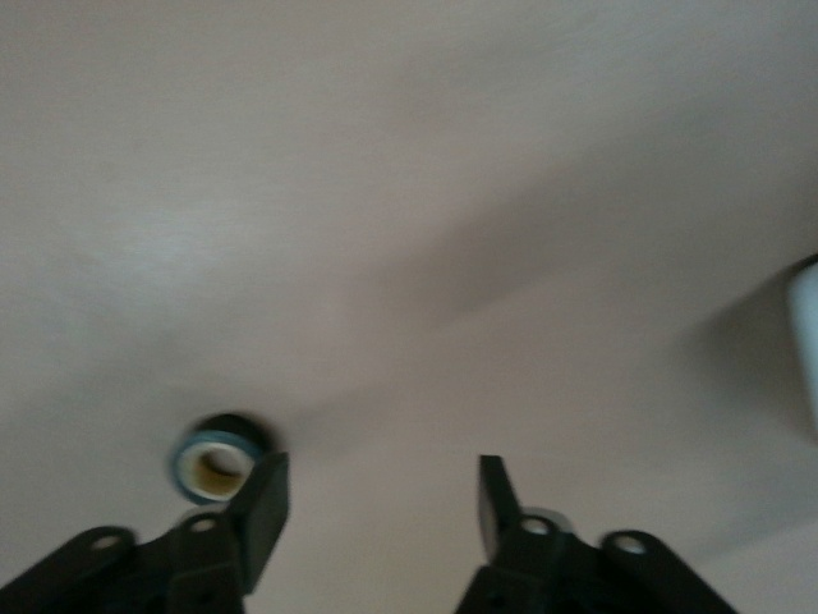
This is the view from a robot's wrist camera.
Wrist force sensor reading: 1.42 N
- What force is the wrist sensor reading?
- The wrist force sensor reads 1.42 N.
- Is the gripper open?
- Yes, it's open.
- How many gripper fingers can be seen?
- Two.
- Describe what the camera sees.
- The view is blurry and shows a plain, pale surface with soft shadows across it. A ring-shaped object in black, blue and white, which looks like a roll of tape, sits near the left gripper finger. Part of a pale, bluish-white object shows at the right edge, and two black gripper fingers reach in from the bottom.
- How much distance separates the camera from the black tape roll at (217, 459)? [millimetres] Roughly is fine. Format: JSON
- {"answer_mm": 288}
